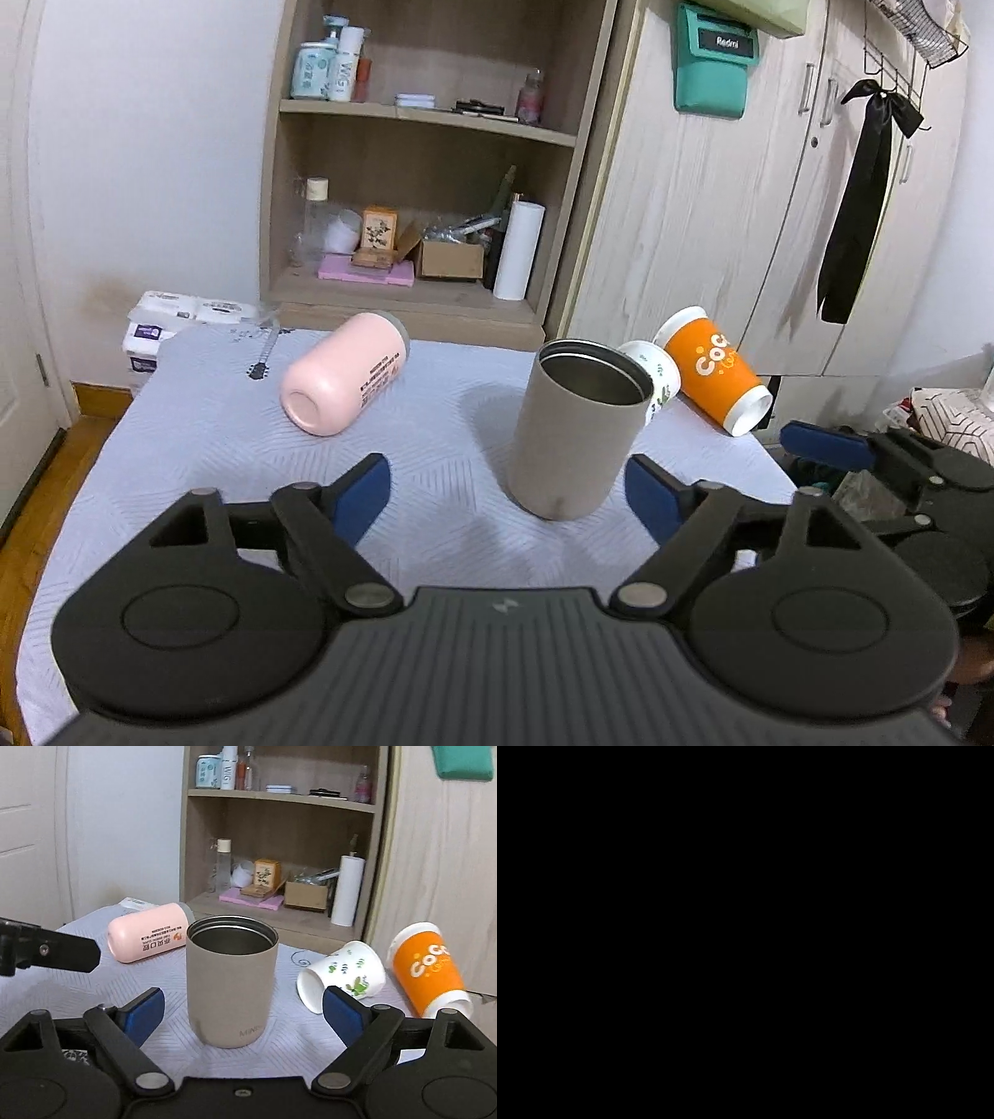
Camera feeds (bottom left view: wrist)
The true width of the pink cup seen at [149, 938] is 0.063 meters.
The straight-line distance between the orange paper cup seen at [428, 969] and the pink cup seen at [149, 938] is 0.337 meters.
Looking at the pink cup seen at [149, 938] and the orange paper cup seen at [428, 969], the camera sits closer to the orange paper cup.
